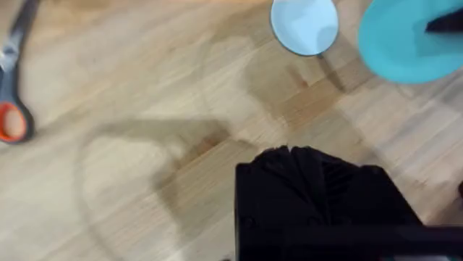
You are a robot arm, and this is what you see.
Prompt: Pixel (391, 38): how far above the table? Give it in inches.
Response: 4.9 in

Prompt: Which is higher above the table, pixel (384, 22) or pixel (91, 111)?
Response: Pixel (384, 22)

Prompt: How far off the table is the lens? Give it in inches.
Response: 14.7 in

